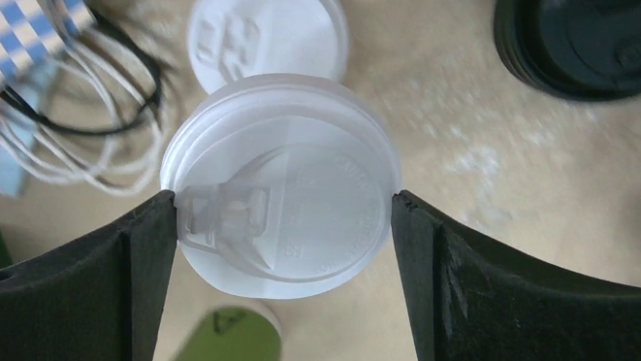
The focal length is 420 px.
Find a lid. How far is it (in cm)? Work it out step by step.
Pixel: (266, 23)
Edge pixels: (188, 30), (344, 16)
Size in pixels = √((344 - 188)² + (30 - 16)²) = 157 px
Real size ≈ 8.1 cm
Depth = focal length · real size / size in pixels = 420 · 8.1 / 157 = 21.7 cm
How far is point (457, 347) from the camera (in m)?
0.092
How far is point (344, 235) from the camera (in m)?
0.160
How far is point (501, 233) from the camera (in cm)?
26.7
